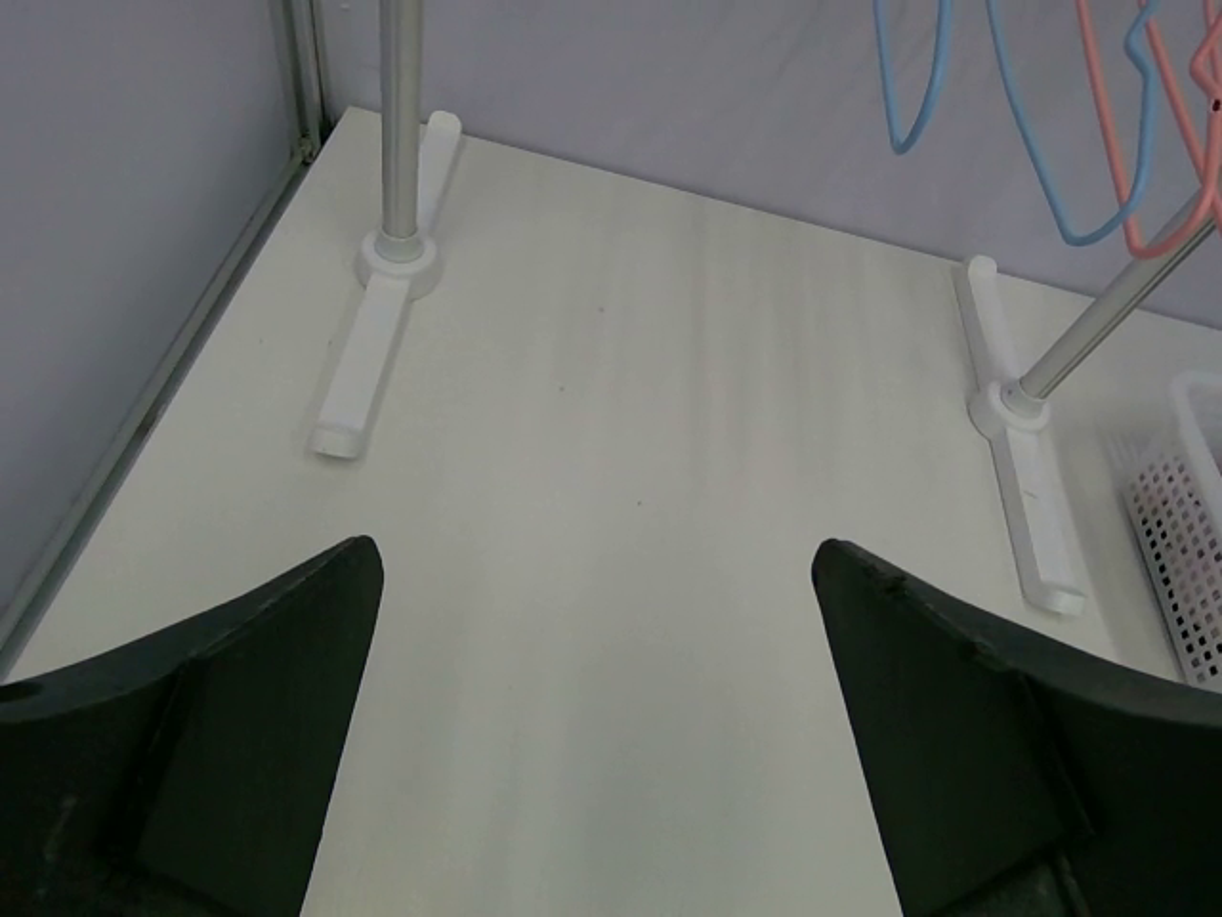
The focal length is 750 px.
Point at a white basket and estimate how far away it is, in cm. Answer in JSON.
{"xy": [1173, 497], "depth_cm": 53.8}
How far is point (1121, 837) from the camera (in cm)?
6.4
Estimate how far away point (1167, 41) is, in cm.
56.5
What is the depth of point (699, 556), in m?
0.497
